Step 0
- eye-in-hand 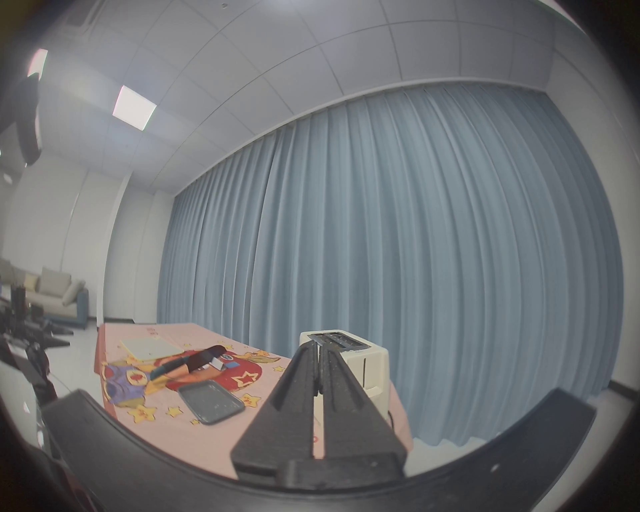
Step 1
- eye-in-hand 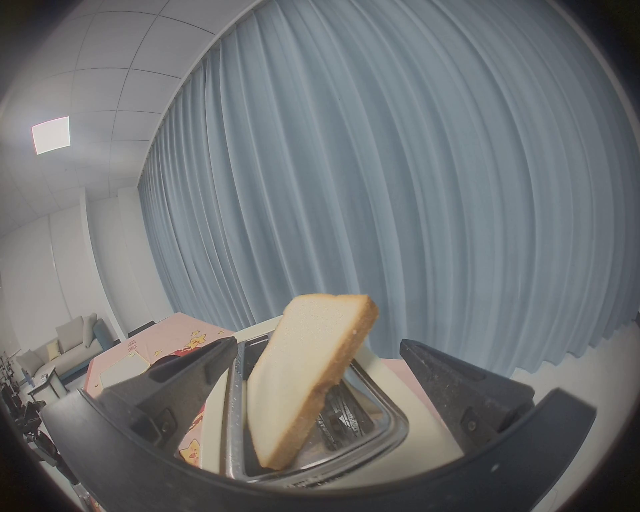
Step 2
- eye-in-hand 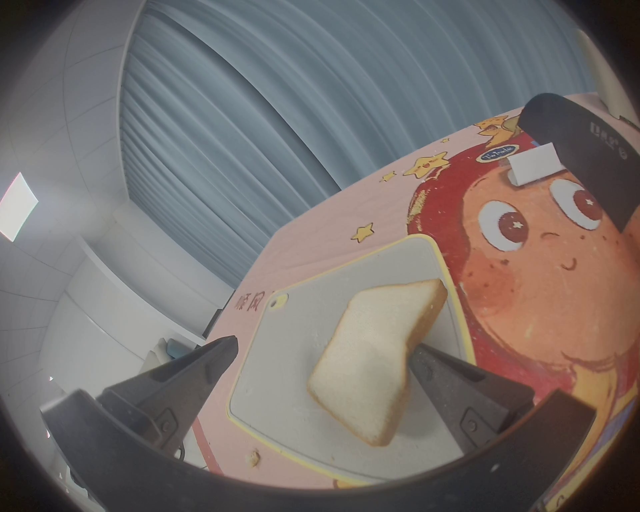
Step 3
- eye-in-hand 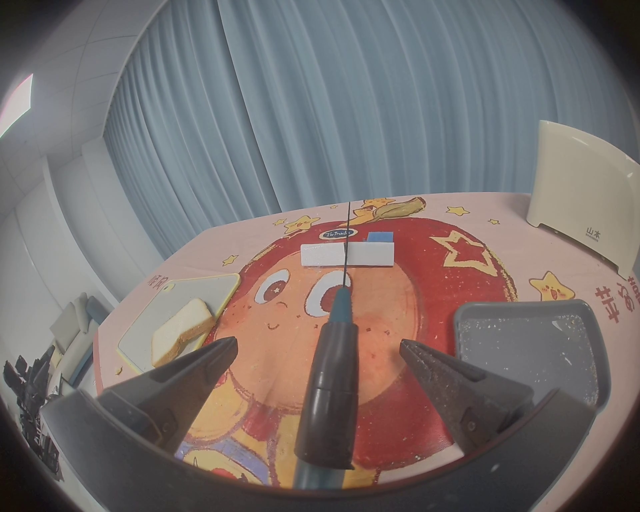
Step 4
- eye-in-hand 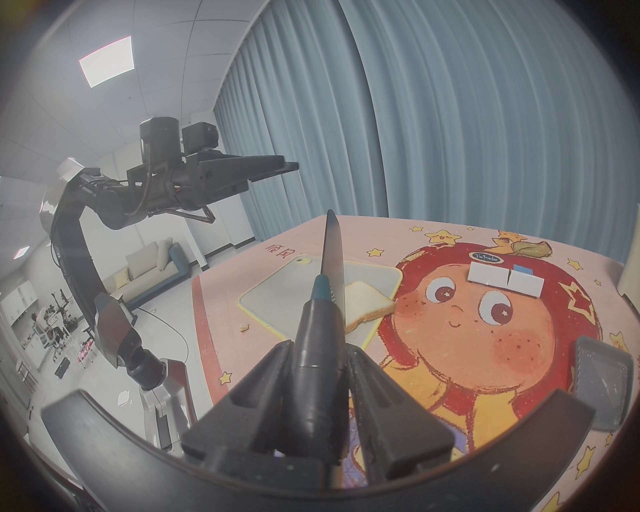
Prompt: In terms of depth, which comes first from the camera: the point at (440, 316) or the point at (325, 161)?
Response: The point at (440, 316)

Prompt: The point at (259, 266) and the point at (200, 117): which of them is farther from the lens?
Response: The point at (200, 117)

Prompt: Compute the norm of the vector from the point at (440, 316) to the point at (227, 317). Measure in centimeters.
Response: About 32.2 cm

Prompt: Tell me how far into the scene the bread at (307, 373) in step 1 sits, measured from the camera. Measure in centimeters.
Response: About 7.4 cm

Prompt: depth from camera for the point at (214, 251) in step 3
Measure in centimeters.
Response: About 38.8 cm

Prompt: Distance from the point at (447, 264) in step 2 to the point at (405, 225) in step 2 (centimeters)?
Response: About 7.6 cm

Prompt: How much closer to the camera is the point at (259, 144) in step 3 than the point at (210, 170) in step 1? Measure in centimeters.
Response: 22.2 cm

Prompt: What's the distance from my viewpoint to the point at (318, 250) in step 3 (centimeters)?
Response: About 20.9 cm

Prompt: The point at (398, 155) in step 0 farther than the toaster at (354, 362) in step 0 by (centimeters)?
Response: About 79.4 cm

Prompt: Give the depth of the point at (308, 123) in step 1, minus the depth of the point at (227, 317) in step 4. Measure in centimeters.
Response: 40.2 cm

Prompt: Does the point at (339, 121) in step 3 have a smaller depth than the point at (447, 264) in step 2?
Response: No

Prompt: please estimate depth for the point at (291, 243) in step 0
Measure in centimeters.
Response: About 137.5 cm

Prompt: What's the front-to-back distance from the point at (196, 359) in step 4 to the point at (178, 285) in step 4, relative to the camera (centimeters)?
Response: About 137.5 cm

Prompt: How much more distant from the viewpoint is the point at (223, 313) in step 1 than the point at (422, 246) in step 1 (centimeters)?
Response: About 90.8 cm

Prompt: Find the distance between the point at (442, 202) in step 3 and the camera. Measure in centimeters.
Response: About 28.3 cm

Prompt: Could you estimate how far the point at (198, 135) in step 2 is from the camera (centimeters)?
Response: About 91.2 cm

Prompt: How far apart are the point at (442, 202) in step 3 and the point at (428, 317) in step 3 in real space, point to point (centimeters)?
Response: About 26.6 cm

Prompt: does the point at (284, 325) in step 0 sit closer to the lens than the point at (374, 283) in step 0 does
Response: No

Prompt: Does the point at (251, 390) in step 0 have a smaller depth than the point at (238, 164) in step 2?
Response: Yes

